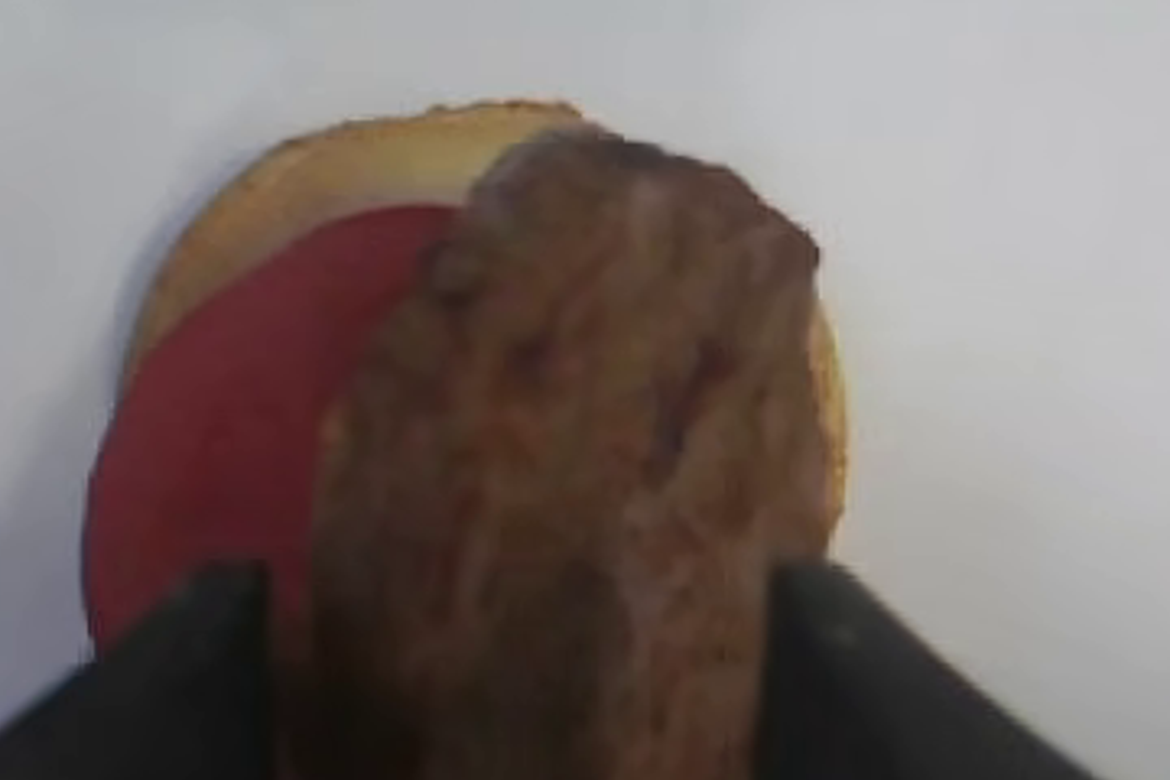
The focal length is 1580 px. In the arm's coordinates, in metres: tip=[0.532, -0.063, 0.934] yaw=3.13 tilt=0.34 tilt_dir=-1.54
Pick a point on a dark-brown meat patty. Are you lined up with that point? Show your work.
Dark-brown meat patty: pixel (554, 599)
Where the gripper would land: (523, 679)
Gap right in the picture ≈ 0.002 m
Gap up in the picture ≈ 0.007 m
Picture right, in the arm's axes = (cos(yaw), sin(yaw)) = (cos(3.13), sin(3.13)) = (-1.000, 0.012)
Picture up, in the arm's axes = (-sin(yaw), cos(yaw)) = (-0.012, -1.000)
Move = gap right × picture right + gap up × picture up = 0.002 × (-1.000, 0.012) + 0.007 × (-0.012, -1.000) = (-0.002, -0.007) m
Target = tip + move = (0.532, -0.063) + (-0.002, -0.007) = (0.530, -0.070) m
Length of the move = √((-0.002)² + (-0.007)²) = 0.007 m
Lined up (within 0.02 m)? 0.007 < 0.02, so yes
